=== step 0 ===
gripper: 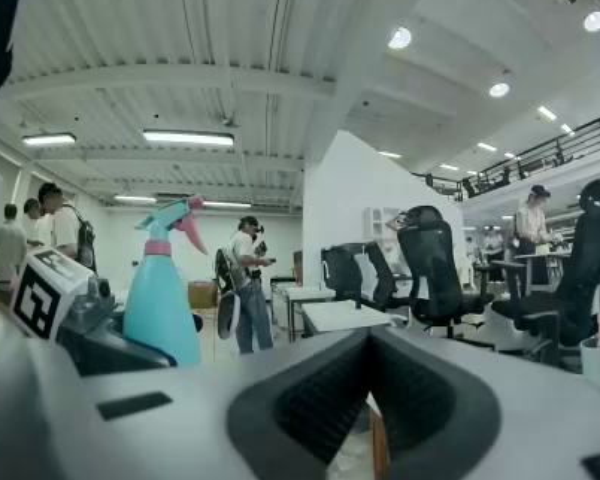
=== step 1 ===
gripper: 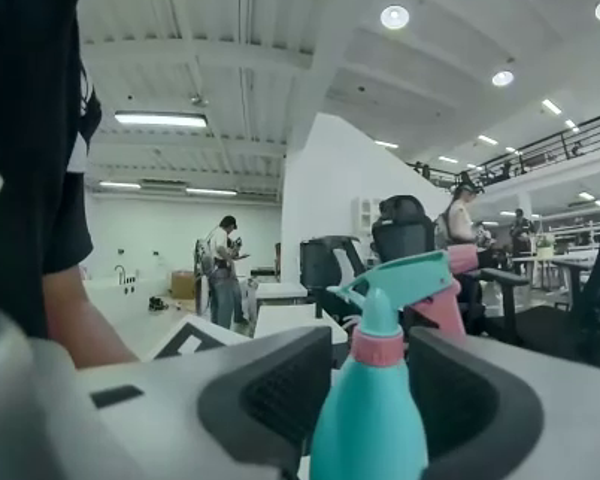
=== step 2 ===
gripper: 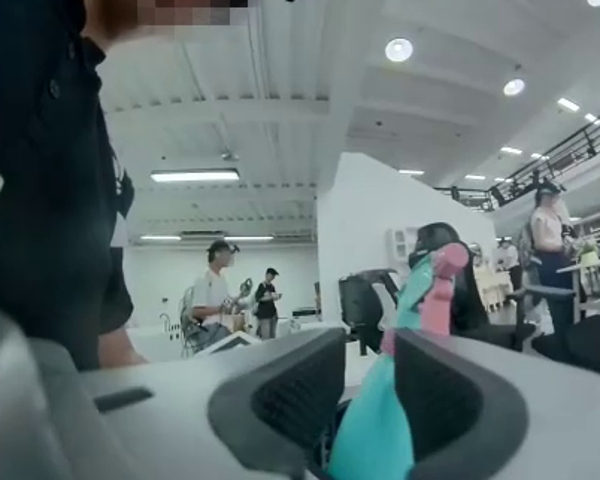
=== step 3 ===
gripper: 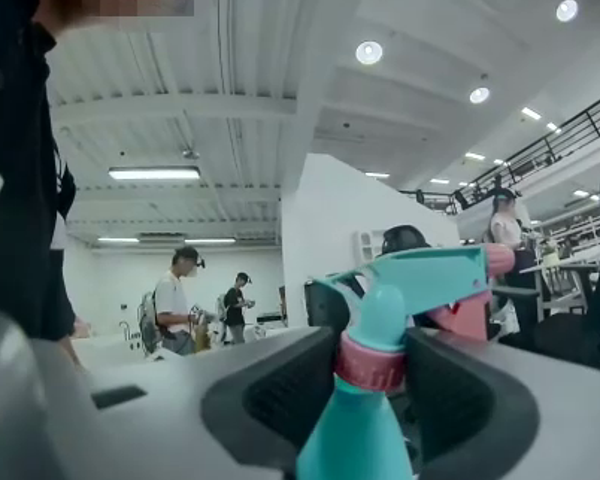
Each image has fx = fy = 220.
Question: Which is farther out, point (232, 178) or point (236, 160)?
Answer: Point (232, 178).

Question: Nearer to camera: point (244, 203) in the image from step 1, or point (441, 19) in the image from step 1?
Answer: Point (441, 19) in the image from step 1.

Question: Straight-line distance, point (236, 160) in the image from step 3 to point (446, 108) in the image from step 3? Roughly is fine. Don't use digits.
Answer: Five hundred seventy-two centimetres.

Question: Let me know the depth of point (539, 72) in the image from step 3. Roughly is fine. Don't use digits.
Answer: Two hundred fifty-one centimetres.

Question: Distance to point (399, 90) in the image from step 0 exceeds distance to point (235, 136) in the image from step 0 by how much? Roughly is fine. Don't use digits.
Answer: One hundred eighty-one centimetres.

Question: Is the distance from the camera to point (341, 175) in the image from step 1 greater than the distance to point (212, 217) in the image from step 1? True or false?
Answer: False.

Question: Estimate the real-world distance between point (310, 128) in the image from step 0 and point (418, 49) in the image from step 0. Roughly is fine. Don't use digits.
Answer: Three hundred fifty-nine centimetres.

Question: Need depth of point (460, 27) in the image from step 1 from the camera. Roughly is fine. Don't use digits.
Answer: Two hundred sixty centimetres.

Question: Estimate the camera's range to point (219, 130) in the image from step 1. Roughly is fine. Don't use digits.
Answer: Three hundred twenty-six centimetres.

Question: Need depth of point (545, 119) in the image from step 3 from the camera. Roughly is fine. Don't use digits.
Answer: Three hundred fifty-one centimetres.

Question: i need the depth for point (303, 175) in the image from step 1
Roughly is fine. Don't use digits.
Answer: Three hundred forty-four centimetres.

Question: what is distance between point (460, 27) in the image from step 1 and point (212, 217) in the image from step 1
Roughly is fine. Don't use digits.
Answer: Seven hundred two centimetres.

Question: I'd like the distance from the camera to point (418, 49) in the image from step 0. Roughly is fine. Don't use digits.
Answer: Three hundred forty-nine centimetres.

